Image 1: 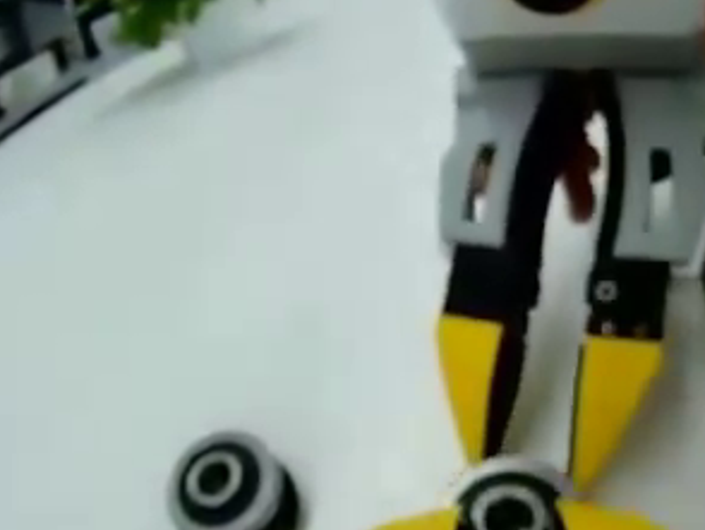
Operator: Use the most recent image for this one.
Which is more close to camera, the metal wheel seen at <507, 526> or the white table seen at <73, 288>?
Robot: The metal wheel
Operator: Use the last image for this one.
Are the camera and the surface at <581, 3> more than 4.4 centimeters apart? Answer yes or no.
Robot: Yes
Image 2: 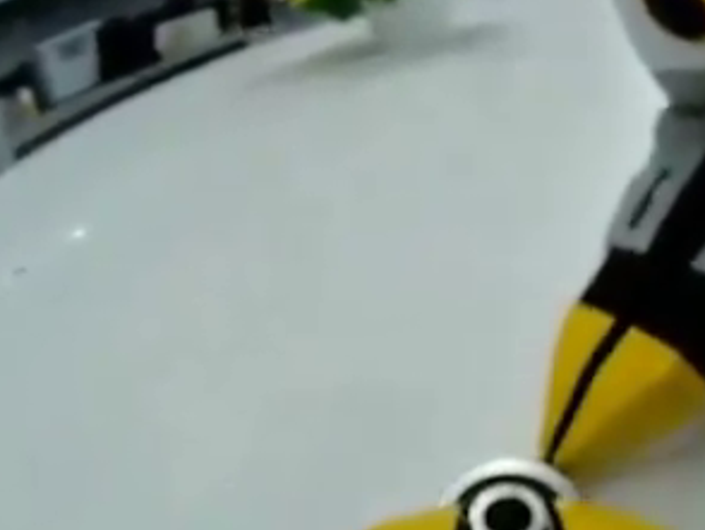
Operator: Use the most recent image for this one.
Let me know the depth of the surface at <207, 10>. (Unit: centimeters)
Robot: 220.7 centimeters
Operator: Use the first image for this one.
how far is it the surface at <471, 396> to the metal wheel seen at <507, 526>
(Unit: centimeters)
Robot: 4.0 centimeters
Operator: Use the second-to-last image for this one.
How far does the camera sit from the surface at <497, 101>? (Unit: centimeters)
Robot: 15.1 centimeters
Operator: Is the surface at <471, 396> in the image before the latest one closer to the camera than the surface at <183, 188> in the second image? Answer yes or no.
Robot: Yes
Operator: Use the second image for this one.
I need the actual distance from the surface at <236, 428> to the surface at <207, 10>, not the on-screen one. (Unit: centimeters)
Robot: 248.6 centimeters
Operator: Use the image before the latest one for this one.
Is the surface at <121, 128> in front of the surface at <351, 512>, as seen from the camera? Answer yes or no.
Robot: No
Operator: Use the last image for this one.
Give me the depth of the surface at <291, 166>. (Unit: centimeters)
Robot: 40.6 centimeters
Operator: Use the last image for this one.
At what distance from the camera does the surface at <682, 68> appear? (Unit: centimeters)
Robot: 12.1 centimeters
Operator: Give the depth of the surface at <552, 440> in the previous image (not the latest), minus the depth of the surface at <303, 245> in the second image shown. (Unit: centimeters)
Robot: -14.6 centimeters
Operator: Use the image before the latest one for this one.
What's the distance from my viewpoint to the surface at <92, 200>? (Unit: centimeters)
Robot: 42.4 centimeters
